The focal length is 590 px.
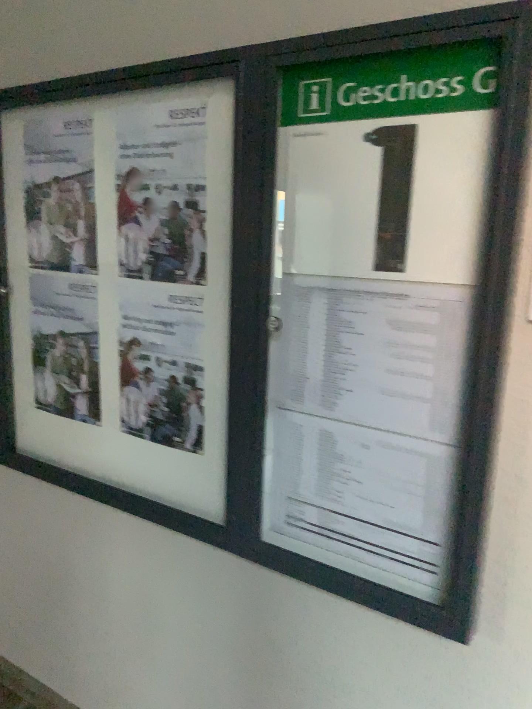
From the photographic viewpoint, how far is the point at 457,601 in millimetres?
1151

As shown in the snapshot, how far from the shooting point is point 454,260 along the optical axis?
3.55ft

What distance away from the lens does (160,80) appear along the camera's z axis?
4.52ft

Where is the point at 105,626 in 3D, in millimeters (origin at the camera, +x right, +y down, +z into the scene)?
(-492, 861, 1820)

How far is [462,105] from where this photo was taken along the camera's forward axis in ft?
3.41

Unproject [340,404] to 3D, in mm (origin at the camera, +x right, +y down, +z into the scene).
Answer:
(162, 123, 1259)

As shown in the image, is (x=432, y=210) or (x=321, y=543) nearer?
(x=432, y=210)

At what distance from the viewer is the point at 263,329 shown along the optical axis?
1.29 m

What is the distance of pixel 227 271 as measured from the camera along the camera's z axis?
53.8 inches

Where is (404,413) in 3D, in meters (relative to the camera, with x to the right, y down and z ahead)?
(0.28, 0.13, 1.18)

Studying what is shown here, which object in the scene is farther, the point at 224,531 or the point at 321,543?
the point at 224,531

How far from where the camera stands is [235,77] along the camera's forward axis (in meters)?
1.25

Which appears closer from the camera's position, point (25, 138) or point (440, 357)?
point (440, 357)

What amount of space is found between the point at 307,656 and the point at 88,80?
1.52m

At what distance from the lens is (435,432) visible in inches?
45.3

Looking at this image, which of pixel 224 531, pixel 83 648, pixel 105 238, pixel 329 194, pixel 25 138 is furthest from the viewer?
pixel 83 648

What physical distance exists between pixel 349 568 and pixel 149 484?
0.61 metres

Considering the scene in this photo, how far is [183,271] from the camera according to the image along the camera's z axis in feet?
4.74

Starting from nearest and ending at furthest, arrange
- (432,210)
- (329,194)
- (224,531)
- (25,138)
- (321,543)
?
1. (432,210)
2. (329,194)
3. (321,543)
4. (224,531)
5. (25,138)

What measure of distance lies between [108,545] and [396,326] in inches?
44.7

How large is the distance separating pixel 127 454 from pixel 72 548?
456mm

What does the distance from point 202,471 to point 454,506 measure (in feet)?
2.12

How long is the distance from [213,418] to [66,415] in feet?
1.85
